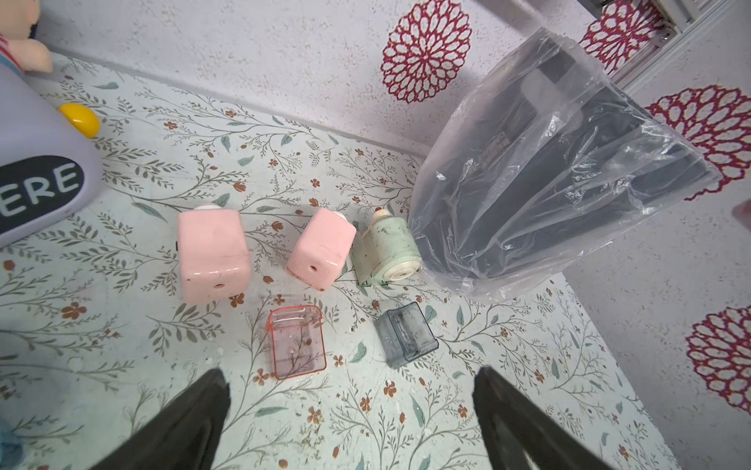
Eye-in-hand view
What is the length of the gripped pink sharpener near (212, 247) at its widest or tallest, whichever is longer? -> ~8.0 cm
